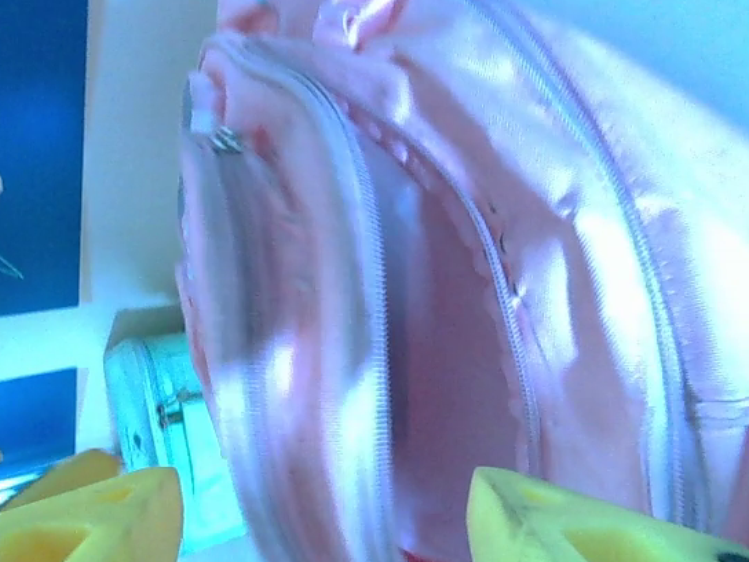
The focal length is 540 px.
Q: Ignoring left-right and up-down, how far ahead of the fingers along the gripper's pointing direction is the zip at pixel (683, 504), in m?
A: 0.042 metres
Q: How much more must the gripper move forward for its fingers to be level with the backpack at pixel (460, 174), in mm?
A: 115 millimetres
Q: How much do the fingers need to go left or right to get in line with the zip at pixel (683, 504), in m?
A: Right: 0.101 metres
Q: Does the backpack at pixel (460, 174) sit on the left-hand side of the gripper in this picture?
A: No
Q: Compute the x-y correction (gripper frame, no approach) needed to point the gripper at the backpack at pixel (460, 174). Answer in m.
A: Right: 0.046 metres, up: 0.029 metres
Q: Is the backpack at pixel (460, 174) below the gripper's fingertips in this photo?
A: No
